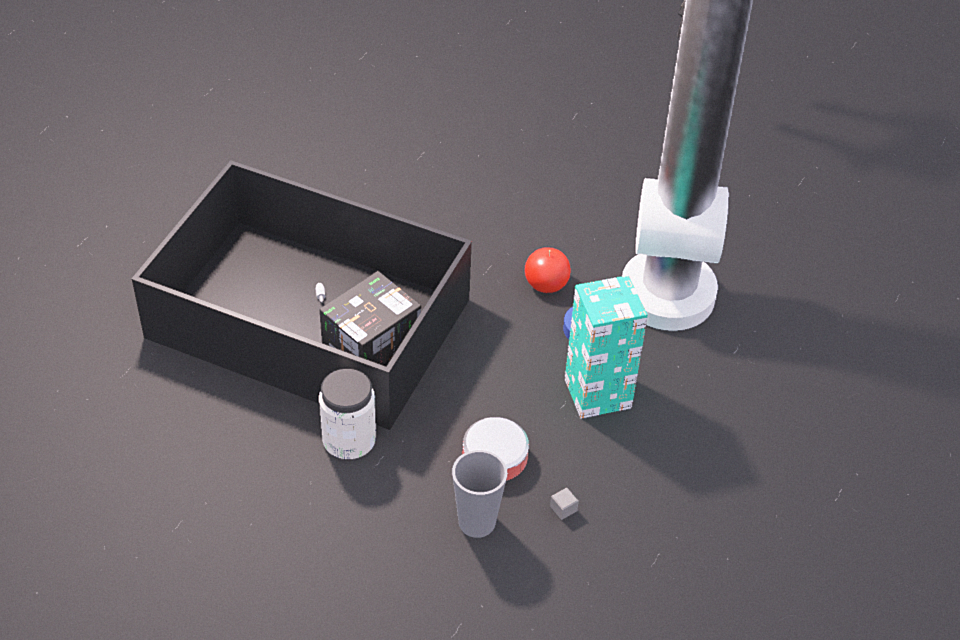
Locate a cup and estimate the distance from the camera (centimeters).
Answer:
(479, 480), 184.3 centimeters

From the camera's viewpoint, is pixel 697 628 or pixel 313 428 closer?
pixel 697 628

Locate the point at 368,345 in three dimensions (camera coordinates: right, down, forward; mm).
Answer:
(-149, 34, 1972)

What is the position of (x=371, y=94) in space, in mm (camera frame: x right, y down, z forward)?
(-178, -369, 2420)

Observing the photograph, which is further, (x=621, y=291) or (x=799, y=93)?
(x=799, y=93)

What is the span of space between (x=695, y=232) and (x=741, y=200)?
1.093 feet

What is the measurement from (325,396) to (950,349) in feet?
2.93

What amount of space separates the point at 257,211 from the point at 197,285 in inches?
5.69

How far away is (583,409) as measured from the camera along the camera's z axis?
1969 millimetres

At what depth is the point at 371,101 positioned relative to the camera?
240.8cm

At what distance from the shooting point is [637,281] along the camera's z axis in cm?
210.8

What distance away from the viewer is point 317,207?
82.99 inches

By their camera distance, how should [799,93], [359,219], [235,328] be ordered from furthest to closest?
[799,93]
[359,219]
[235,328]

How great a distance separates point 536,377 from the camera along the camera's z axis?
2.03 metres

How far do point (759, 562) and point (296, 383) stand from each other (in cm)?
64.6

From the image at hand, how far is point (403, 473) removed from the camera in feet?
6.28

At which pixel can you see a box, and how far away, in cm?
[369,319], 199.2 cm

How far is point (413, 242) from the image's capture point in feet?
6.81

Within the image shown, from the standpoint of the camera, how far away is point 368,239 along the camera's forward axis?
2.11 meters
